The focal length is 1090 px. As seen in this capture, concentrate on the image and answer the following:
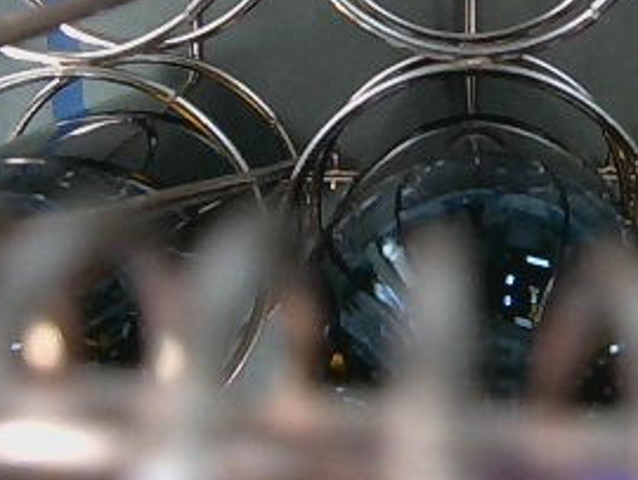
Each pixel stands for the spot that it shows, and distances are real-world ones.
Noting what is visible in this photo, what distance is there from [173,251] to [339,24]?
13.9 centimetres

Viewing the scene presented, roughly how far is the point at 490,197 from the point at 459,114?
15.2 centimetres

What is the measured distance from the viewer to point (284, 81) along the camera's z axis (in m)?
0.35

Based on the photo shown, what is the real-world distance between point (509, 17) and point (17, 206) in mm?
183

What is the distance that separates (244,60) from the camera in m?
0.35

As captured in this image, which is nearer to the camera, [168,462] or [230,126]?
[168,462]

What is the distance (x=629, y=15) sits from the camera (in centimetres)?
32.6

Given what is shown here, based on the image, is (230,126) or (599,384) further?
(230,126)

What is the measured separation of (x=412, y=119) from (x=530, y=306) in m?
0.17

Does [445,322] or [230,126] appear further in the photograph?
[230,126]

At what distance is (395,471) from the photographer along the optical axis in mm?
149

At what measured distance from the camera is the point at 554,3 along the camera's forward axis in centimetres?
33.0

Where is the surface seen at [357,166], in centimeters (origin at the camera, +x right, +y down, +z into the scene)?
(1.2, -2.3, 34.7)

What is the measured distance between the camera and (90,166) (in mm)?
226

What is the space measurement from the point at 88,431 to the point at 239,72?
0.645 ft

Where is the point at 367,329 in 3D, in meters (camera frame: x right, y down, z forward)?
(0.008, 0.015, 0.186)

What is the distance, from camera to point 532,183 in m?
0.19

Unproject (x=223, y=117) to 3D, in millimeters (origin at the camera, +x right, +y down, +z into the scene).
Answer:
(-30, -39, 345)

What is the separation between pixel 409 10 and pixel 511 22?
3.2cm

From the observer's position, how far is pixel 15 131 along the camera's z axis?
36.0cm

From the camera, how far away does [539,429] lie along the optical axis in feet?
0.51
